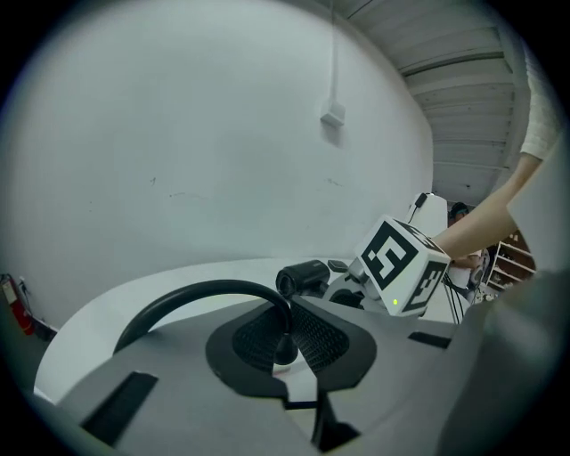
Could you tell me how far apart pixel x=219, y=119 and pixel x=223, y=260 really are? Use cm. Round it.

42 centimeters

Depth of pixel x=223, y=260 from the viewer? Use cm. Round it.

40 centimeters

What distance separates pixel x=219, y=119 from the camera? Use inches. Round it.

11 inches

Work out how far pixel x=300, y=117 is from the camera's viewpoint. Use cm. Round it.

38 centimeters

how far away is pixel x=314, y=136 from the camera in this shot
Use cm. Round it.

42 centimeters

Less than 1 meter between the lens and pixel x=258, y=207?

Yes

